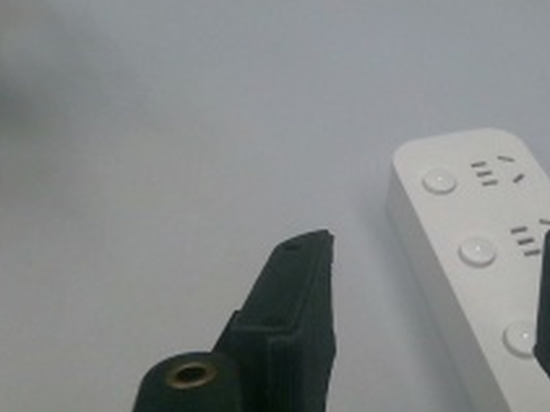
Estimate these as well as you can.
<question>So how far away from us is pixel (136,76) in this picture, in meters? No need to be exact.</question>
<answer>Approx. 0.37 meters.</answer>
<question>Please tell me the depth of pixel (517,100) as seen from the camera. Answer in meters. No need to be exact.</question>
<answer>Approx. 0.33 meters.</answer>
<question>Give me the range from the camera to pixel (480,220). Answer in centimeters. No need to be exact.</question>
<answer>Approx. 23 centimeters.</answer>
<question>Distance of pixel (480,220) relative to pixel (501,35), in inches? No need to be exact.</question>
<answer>Approx. 8 inches.</answer>
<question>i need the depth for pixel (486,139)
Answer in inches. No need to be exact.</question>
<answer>Approx. 10 inches.</answer>
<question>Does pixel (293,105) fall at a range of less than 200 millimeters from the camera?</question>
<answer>No.</answer>
